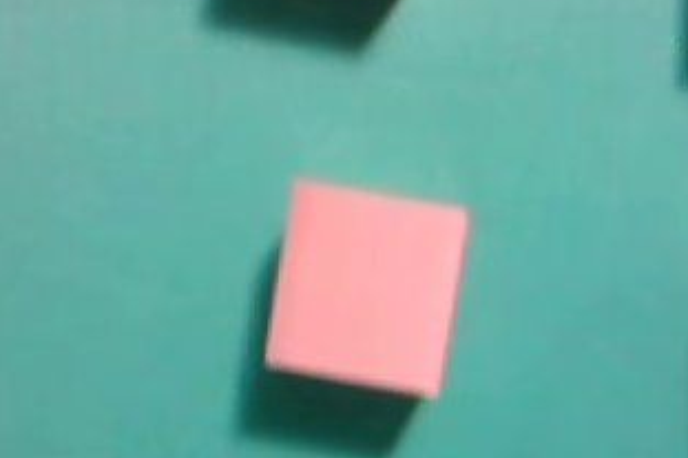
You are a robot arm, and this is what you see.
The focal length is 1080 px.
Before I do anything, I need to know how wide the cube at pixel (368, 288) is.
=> 30 millimetres
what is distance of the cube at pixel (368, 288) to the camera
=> 184 millimetres
